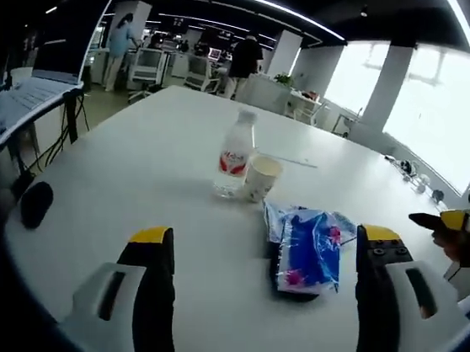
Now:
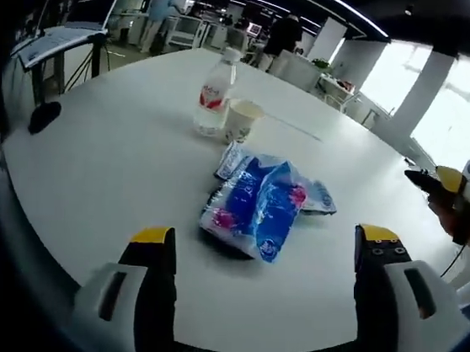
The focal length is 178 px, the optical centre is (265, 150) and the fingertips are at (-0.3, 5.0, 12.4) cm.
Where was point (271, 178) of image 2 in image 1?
[317, 230]
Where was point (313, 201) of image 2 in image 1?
[342, 233]
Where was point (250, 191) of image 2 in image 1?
[304, 245]
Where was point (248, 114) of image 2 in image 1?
[269, 172]
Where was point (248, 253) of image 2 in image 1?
[319, 294]
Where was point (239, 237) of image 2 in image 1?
[313, 286]
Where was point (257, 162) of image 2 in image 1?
[297, 218]
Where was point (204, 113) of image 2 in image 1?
[226, 178]
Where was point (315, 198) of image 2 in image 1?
[341, 229]
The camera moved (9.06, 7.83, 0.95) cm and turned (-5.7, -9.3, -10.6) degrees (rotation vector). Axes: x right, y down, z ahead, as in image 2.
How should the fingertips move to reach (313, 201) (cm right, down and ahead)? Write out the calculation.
In image 1: (342, 233)
Lens distortion: too large to triangulate
Depth by eye ≈ 28.6 cm
Right of the camera ≈ 8.2 cm
Down from the camera ≈ 8.7 cm
From the fingertips = (right, down, depth) − fingertips = (8.2, 8.7, 28.6) − (-0.3, 5.0, 12.4) = (8.5, 3.7, 16.2) cm
Between the fingers? no
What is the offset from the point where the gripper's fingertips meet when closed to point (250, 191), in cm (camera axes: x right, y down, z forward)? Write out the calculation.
In image 1: (304, 245)
Lens distortion: significant, but it mostly cancels in the depth
Corrected for the turn = (304, 245) rotated by (5.7, 9.3, 10.6) degrees = (316, 235)
Disparity in x = 316 − 250 = 66 px
Pixels from centre = 316 − 265 = 51 px
Depth = (focal length × move right − pixels from centre × move ahead) ÷ disparity = (178 × 9.06 − 51 × 0.95) ÷ 66 = (1612.68 − 48.45) ÷ 66 = 1564.23 ÷ 66 = 23.7 cm
Right of the camera = (x − centre x) × depth ÷ focal length = (250 − 265) × 23.7 ÷ 178 = -2.0 cm
Down from the camera = (y − centre y) × depth ÷ focal length = (191 − 150) × 23.7 ÷ 178 = 5.5 cm
From the fingertips = (right, down, depth) − fingertips = (-2.0, 5.5, 23.7) − (-0.3, 5.0, 12.4) = (-1.7, 0.5, 11.3) cm
Between the fingers? no
